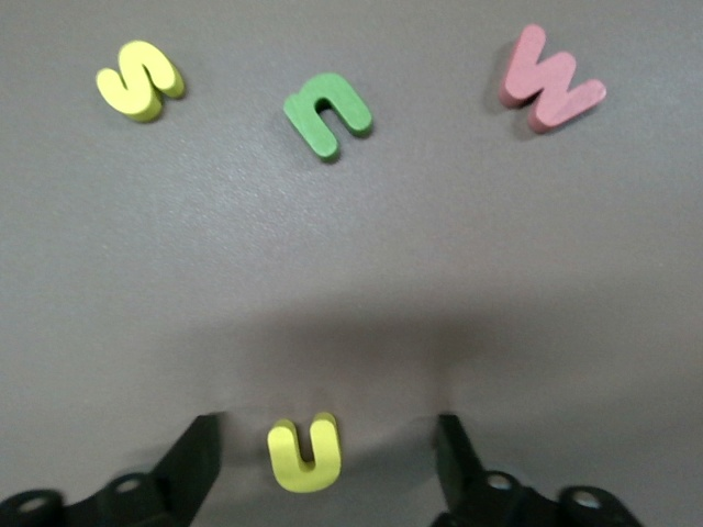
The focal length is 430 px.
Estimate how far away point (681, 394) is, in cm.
15.2
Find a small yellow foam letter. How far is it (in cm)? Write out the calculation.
Location: (297, 474)
Edges: (271, 460), (340, 448)
Apparent size = sqrt((340 - 271)**2 + (460 - 448)**2) = 70 px
Actual size ~ 2.4 cm
Distance = focal length * actual size / apparent size = 430 * 2.4 / 70 = 14.7 cm
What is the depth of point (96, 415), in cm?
14.8
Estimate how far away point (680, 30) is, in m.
0.150
